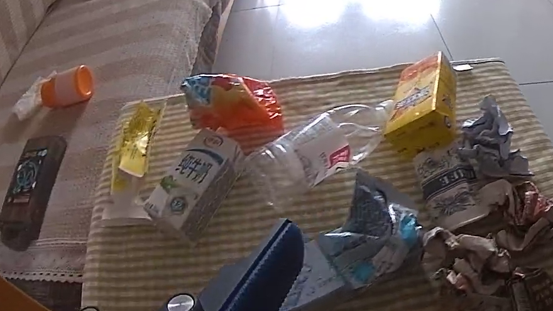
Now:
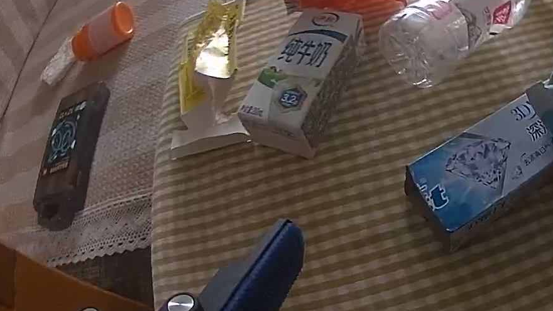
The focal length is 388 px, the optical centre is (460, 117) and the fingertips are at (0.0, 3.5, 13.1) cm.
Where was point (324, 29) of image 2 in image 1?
[210, 151]
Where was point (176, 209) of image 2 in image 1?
[101, 263]
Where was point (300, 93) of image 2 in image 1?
[184, 202]
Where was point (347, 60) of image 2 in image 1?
[224, 177]
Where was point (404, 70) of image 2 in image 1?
[263, 191]
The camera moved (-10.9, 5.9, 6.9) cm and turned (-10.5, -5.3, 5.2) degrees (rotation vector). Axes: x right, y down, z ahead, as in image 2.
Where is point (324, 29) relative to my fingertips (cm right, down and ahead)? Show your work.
Match in image 1: (210, 151)
Lens distortion: too large to triangulate
Depth by eye ≈ 27.4 cm
Right of the camera ≈ -10.2 cm
Down from the camera ≈ -6.6 cm
From the fingertips = (right, down, depth) − fingertips = (-10.2, -6.6, 27.4) − (0.0, 3.5, 13.1) = (-10.2, -10.1, 14.3) cm
Between the fingers? no
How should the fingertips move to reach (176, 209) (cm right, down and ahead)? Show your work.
Match in image 1: (101, 263)
Lens distortion: too large to triangulate
Depth by eye ≈ 22.3 cm
Right of the camera ≈ -21.0 cm
Down from the camera ≈ 6.8 cm
From the fingertips = (right, down, depth) − fingertips = (-21.0, 6.8, 22.3) − (0.0, 3.5, 13.1) = (-21.0, 3.3, 9.2) cm
Between the fingers? no
